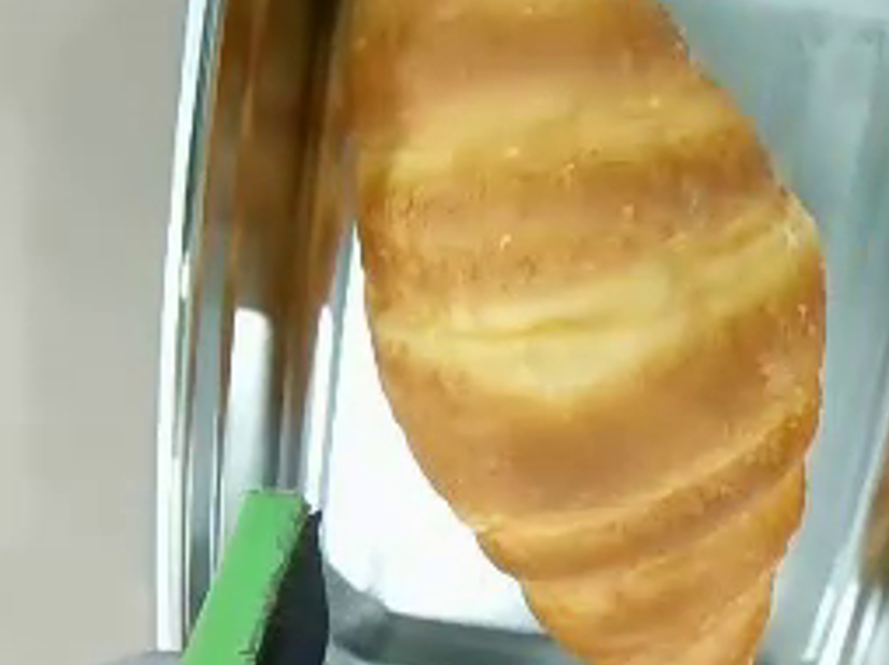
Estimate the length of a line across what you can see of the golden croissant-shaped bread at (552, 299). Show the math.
Real size ≈ 6.6 cm
Opposite edges: (369, 314), (819, 278)
Size in pixels = sqrt((819 - 369)^2 + (314 - 278)^2) = 451 px
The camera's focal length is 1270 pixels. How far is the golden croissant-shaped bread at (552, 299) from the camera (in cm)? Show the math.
Depth = focal length * real size / size in pixels = 1270 * 6.6 / 451 = 18.6 cm
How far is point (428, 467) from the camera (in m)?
0.184
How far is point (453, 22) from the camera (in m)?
0.175
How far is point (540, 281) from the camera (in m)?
0.170
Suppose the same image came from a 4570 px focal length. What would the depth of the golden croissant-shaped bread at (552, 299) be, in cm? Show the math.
Depth = focal length * real size / size in pixels = 4570 * 6.6 / 451 = 66.9 cm
